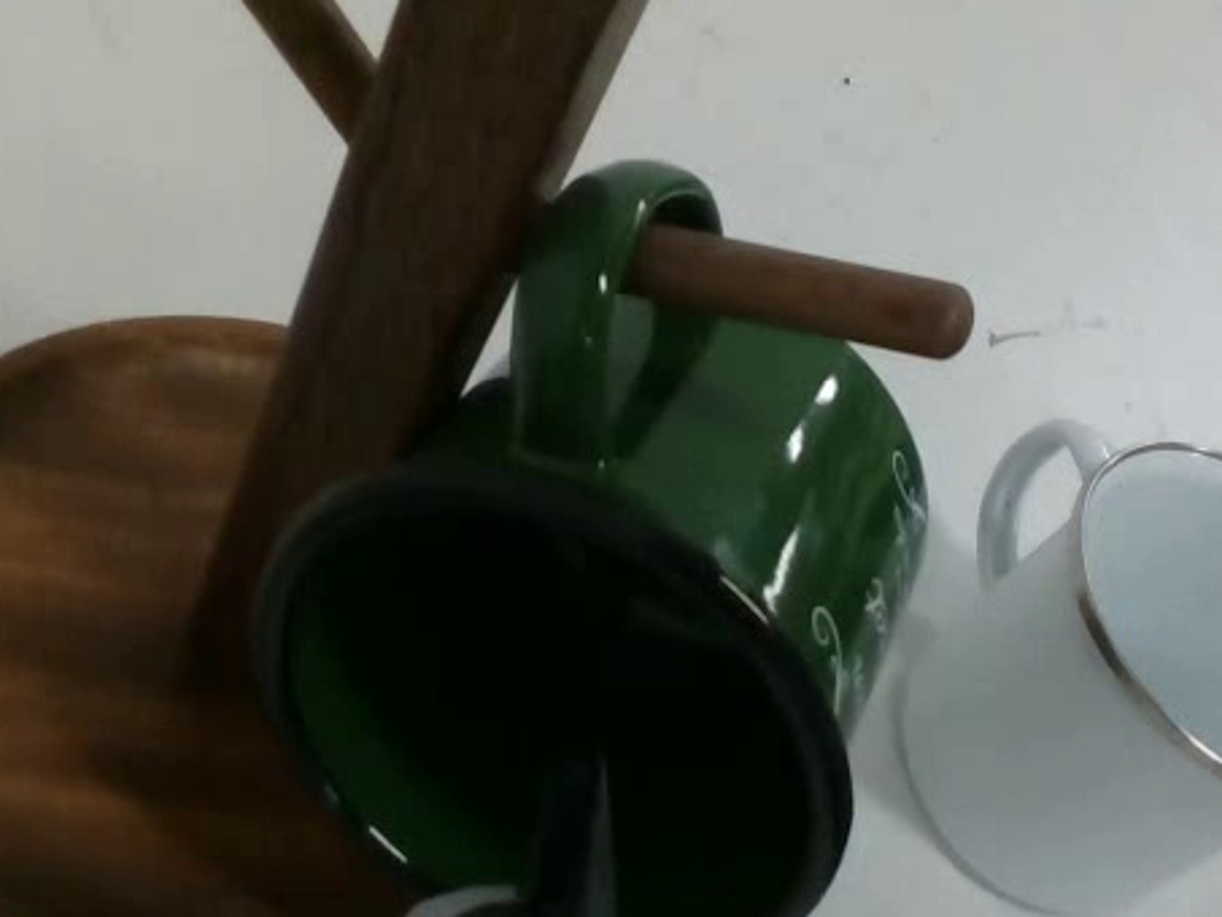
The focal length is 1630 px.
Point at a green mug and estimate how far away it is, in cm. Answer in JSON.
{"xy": [648, 554], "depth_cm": 21.0}
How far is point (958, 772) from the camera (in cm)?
36.3
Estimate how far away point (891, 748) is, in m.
0.38
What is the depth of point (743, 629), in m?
0.21
